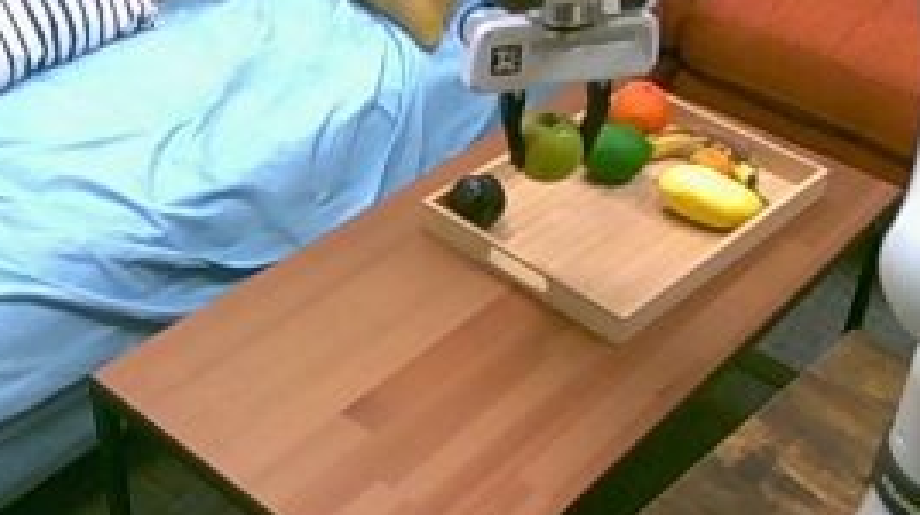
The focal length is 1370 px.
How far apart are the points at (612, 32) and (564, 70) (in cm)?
5.9
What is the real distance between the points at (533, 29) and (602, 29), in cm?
7.1
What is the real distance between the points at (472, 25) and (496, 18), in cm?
2.4
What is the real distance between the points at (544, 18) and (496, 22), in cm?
4.6
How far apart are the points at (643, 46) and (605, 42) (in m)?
0.040
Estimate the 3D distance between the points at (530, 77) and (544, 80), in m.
0.016
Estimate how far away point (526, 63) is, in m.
1.341
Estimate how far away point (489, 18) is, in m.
1.321
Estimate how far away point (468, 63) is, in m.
1.338
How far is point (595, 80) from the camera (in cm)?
137.9
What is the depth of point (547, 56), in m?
1.342
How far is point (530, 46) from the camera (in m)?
1.335
